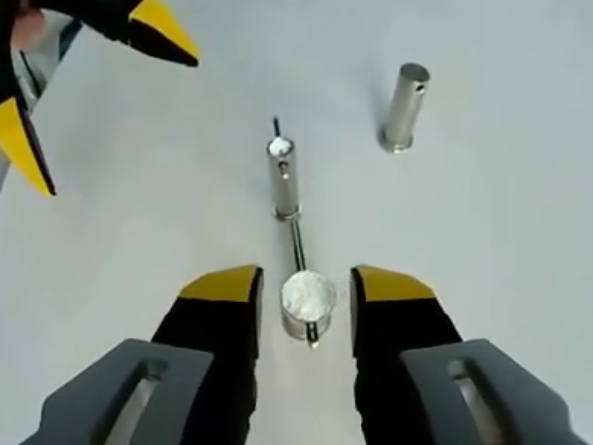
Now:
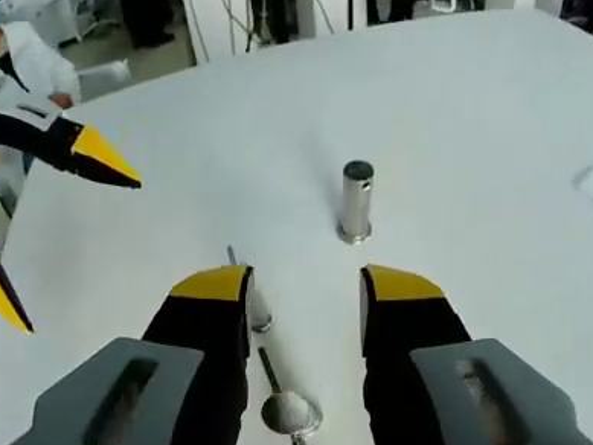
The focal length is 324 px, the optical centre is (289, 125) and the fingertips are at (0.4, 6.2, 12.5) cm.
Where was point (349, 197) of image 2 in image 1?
[399, 101]
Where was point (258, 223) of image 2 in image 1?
[304, 116]
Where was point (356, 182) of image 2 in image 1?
[411, 83]
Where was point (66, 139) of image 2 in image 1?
[125, 6]
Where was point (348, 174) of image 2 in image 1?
[403, 74]
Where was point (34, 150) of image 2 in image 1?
[86, 16]
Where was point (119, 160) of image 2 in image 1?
[178, 34]
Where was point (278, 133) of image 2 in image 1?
[331, 40]
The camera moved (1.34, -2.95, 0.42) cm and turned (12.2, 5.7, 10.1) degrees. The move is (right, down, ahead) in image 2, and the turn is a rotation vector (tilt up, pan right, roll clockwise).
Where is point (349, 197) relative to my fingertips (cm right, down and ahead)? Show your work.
Match in image 1: (399, 101)
Lens distortion: too large to triangulate
Depth by eye ≈ 20.3 cm
Right of the camera ≈ 3.9 cm
Down from the camera ≈ 4.6 cm
From the fingertips = (right, down, depth) - fingertips = (3.9, 4.6, 20.3) - (0.4, 6.2, 12.5) = (3.5, -1.6, 7.8) cm
Is that point where the fingertips would close? no
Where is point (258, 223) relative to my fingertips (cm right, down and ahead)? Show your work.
Match in image 1: (304, 116)
Lens distortion: too large to triangulate
Depth by eye ≈ 24.9 cm
Right of the camera ≈ -2.5 cm
Down from the camera ≈ 7.8 cm
From the fingertips = (right, down, depth) - fingertips = (-2.5, 7.8, 24.9) - (0.4, 6.2, 12.5) = (-2.9, 1.6, 12.4) cm
Is that point where the fingertips would close? no
